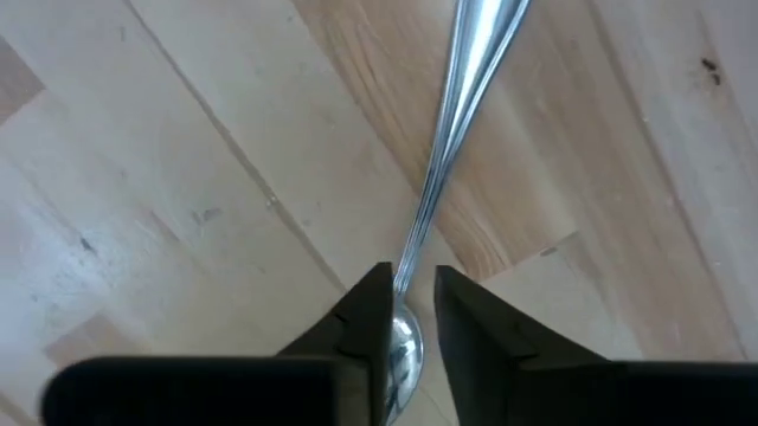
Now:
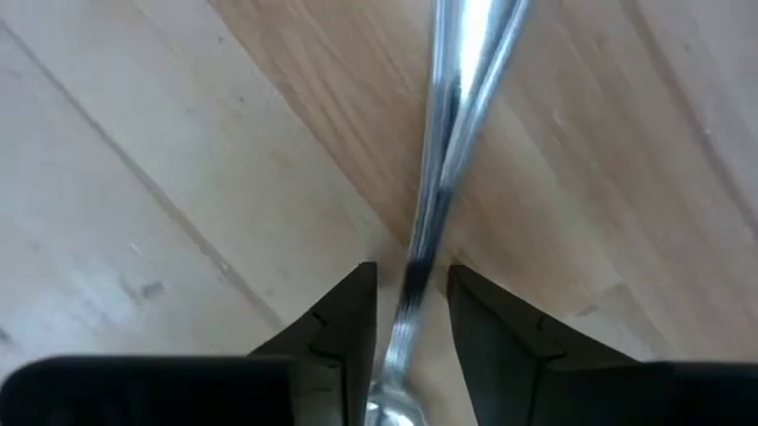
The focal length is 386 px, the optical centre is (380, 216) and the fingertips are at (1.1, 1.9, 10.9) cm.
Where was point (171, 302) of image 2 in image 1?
[226, 226]
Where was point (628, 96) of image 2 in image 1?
[590, 88]
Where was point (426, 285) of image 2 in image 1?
[426, 229]
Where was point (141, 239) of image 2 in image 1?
[208, 173]
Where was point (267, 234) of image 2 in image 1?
[309, 175]
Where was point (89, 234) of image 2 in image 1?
[166, 167]
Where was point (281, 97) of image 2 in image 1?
[332, 68]
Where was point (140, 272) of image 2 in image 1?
[204, 201]
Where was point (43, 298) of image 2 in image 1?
[123, 215]
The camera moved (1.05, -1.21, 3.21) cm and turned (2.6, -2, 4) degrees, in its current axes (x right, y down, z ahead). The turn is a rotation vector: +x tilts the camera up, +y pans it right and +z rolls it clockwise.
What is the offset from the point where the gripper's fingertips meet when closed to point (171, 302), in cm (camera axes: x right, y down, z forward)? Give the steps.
Match in image 1: (226, 226)
Lens distortion: small
Corrected for the turn = (226, 226) rotated by (-2.6, 2, -4) degrees = (243, 253)
Parallax in x = 243 - 171 = 72 px
Pixels from centre = 243 - 380 = -137 px
Depth = (focal length · move right - pixels from centre · move ahead) / parallax = (386 · 1.05 - (-137) · 3.21) / 72 = (405.3 - (-439.77)) / 72 = 845.07 / 72 = 11.7 cm
Right of the camera = (x - centre x) · depth / focal length = (171 - 380) · 11.7 / 386 = -6.3 cm
Down from the camera = (y - centre y) · depth / focal length = (302 - 216) · 11.7 / 386 = 2.6 cm
Offset = (right, down, depth) - fingertips = (-6.3, 2.6, 11.7) - (1.1, 1.9, 10.9) = (-7.4, 0.7, 0.8) cm
Would the fingertips close on that exact spot? no
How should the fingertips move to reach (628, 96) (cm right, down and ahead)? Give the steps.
Match in image 1: (590, 88)
Lens distortion: small
Corrected for the turn = (590, 88) rotated by (-2.6, 2, -4) degrees = (596, 90)
Parallax in x = 596 - 628 = -32 px
Pixels from centre = 596 - 380 = 216 px
Depth = (focal length · move right - pixels from centre · move ahead) / parallax = (386 · 1.05 - 216 · 3.21) / (-32) = (405.3 - 693.36) / (-32) = -288.06 / (-32) = 9.0 cm
Right of the camera = (x - centre x) · depth / focal length = (628 - 380) · 9.0 / 386 = 5.8 cm
Down from the camera = (y - centre y) · depth / focal length = (96 - 216) · 9.0 / 386 = -2.8 cm
Offset = (right, down, depth) - fingertips = (5.8, -2.8, 9.0) - (1.1, 1.9, 10.9) = (4.7, -4.7, -1.9) cm
Would the fingertips close on that exact spot? no
